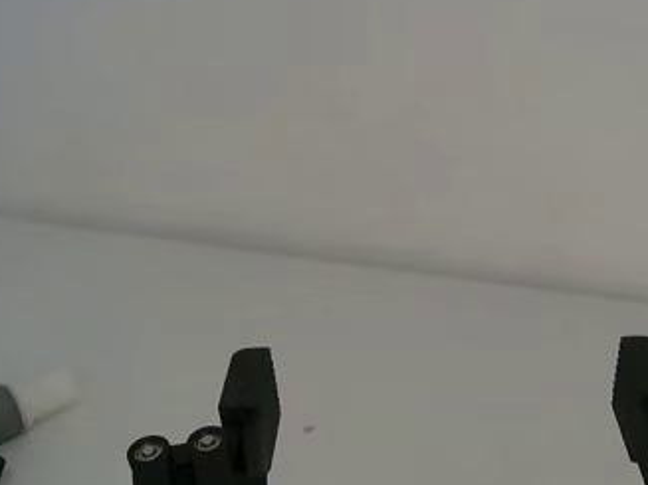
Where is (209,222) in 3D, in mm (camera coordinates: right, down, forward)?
(-77, -13, 550)

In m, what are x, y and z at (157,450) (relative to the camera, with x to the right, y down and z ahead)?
(-0.032, 0.040, 0.151)

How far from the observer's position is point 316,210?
0.522 meters

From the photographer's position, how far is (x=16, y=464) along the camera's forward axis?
0.369 metres

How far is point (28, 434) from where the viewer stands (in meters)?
0.385

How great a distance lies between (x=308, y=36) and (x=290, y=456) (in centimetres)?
24.3

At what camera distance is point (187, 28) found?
48.7 centimetres

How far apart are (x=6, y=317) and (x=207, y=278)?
11.5cm

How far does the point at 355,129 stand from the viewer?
487 mm

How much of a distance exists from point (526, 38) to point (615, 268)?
15.8cm

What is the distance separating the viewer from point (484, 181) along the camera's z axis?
479 millimetres

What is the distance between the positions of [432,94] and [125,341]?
0.226 metres

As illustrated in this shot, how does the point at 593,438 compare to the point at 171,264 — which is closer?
the point at 593,438

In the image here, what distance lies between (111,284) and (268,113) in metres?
0.143

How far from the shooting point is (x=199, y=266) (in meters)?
0.515

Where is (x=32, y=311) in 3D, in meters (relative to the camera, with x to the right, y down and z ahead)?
(-0.168, 0.041, 0.475)

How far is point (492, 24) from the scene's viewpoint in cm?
43.3

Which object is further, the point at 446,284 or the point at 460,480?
the point at 446,284

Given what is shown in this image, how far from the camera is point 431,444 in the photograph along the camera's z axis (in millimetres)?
371

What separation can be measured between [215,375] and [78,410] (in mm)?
69
